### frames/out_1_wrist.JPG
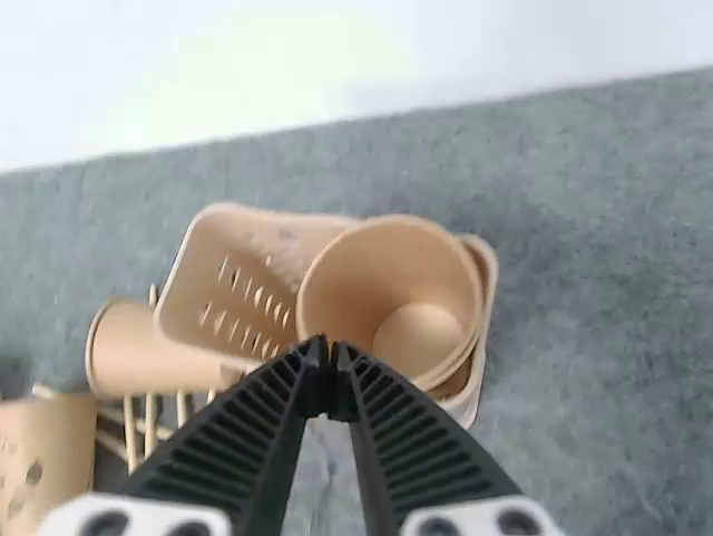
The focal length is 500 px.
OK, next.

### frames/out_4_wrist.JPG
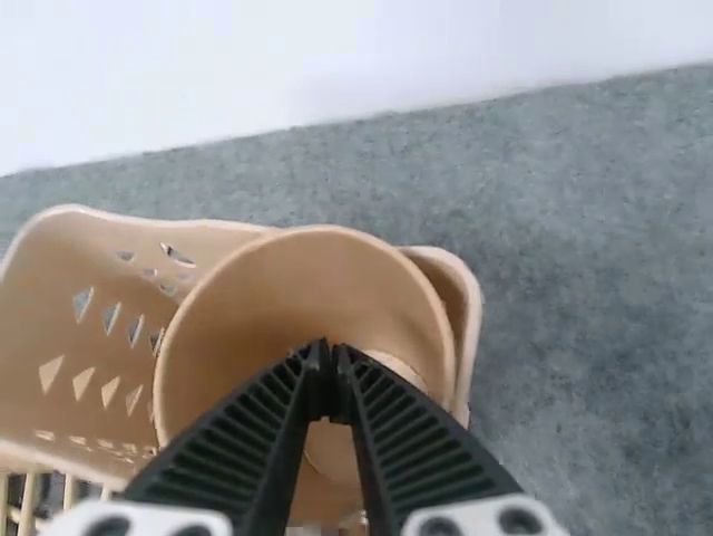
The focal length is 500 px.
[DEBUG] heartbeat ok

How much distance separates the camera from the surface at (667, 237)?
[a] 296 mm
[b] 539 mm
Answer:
a
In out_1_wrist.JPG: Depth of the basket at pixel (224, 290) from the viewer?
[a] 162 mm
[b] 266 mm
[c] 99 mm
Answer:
b
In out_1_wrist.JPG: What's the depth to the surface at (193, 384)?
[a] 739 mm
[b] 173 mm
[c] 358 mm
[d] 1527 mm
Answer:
c
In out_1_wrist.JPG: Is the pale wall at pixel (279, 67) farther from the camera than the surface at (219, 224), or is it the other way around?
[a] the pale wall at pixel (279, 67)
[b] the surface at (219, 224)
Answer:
a
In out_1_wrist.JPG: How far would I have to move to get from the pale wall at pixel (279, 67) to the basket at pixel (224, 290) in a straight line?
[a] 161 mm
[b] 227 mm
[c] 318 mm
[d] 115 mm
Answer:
b
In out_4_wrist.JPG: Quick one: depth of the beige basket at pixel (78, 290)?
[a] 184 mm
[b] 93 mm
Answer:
a
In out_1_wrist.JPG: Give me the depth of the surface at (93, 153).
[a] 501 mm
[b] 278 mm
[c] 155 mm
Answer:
a
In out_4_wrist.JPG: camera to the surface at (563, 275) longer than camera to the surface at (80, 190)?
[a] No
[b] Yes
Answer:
a
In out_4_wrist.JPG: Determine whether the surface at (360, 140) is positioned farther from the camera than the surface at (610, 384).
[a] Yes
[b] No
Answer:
a
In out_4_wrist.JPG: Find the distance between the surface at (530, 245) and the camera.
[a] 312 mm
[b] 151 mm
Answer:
a
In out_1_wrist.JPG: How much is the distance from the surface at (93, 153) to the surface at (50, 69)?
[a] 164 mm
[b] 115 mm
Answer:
b
